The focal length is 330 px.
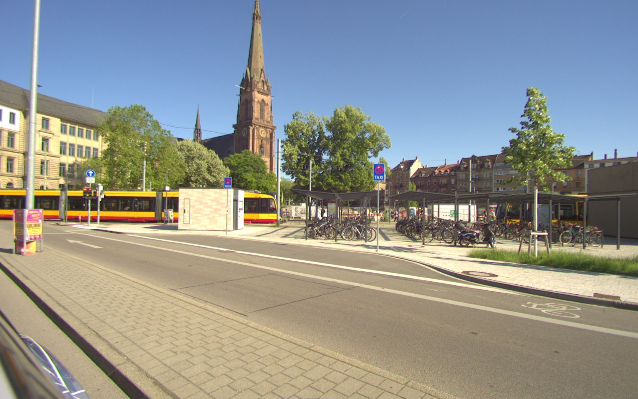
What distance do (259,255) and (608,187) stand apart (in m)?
24.3

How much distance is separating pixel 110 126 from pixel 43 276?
67.2 metres

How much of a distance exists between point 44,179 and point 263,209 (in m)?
44.8

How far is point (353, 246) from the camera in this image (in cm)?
1432

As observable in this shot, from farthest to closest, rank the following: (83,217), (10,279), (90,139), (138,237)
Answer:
(90,139) → (83,217) → (138,237) → (10,279)

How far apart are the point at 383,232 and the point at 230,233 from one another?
10416mm

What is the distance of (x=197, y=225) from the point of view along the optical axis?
22.3m

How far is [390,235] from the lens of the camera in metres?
21.2

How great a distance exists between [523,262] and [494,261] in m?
0.98

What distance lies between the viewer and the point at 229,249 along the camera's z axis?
1296cm

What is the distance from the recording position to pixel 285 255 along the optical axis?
37.6 ft

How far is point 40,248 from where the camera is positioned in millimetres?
10962

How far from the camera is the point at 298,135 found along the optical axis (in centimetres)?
6877

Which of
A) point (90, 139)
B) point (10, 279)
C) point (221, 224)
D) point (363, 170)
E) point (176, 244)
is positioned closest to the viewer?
point (10, 279)

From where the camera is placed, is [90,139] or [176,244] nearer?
[176,244]

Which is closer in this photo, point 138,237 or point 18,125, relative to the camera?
point 138,237

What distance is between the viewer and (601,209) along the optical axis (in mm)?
22717

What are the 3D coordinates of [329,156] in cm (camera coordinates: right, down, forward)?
(308, -818, 6615)

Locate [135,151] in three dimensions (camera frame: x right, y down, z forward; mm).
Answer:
(-32443, -8239, 60130)

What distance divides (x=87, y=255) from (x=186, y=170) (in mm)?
60259

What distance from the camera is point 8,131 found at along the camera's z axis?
198 ft

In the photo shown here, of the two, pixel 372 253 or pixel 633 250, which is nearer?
pixel 372 253

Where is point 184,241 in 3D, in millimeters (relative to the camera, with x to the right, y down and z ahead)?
(-6178, 2017, 15794)
